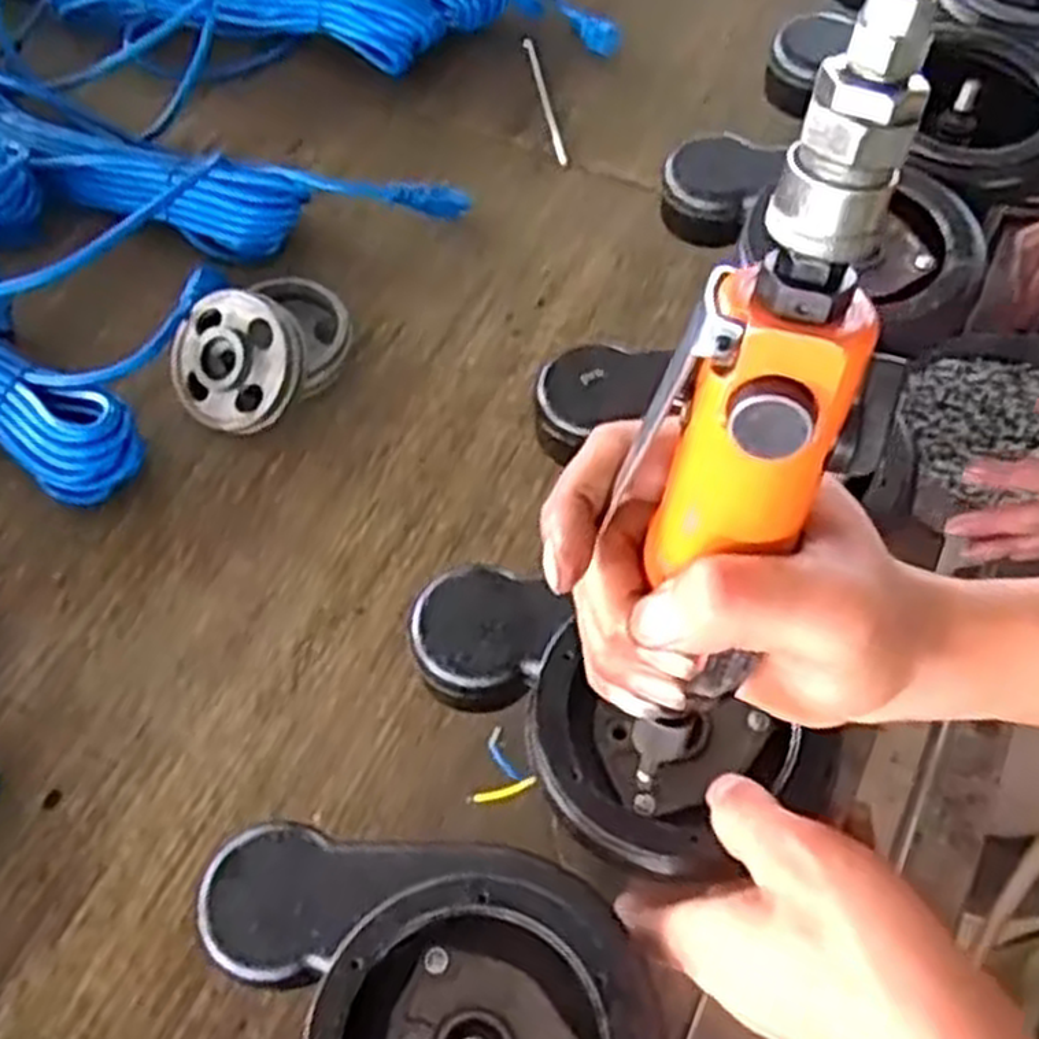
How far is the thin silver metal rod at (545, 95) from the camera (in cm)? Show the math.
Edge pixels: (525, 35), (565, 168)
True size ~ 11.5 cm
Size in pixels = sqrt((565 - 525)**2 + (168 - 35)**2) = 139 px
Focal length ~ 1040 px
Depth = focal length * true size / size in pixels = 1040 * 11.5 / 139 = 86.0 cm
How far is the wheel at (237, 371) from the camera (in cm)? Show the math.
Edge pixels: (236, 288), (236, 435)
True size ~ 9.5 cm
Size in pixels = 435 - 288 = 147 px
Depth = focal length * true size / size in pixels = 1040 * 9.5 / 147 = 67.2 cm
